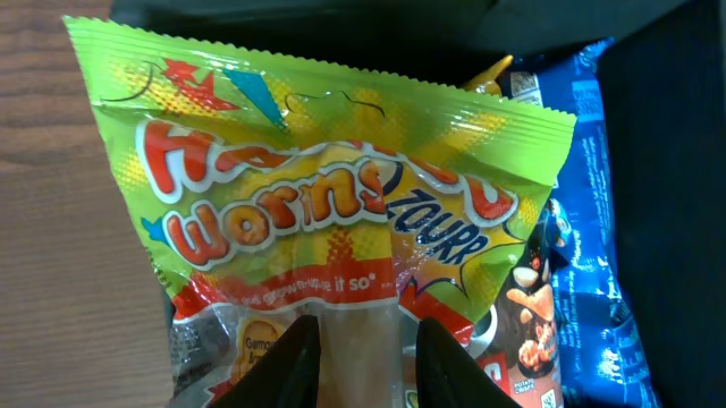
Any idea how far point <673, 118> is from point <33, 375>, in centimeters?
32.6 centimeters.
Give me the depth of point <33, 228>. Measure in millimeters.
191 millimeters.
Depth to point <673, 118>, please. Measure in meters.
0.141 meters.
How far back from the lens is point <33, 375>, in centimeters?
19.5 centimeters.
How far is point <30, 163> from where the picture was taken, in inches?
7.5 inches.
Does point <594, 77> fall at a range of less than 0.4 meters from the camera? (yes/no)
Yes.
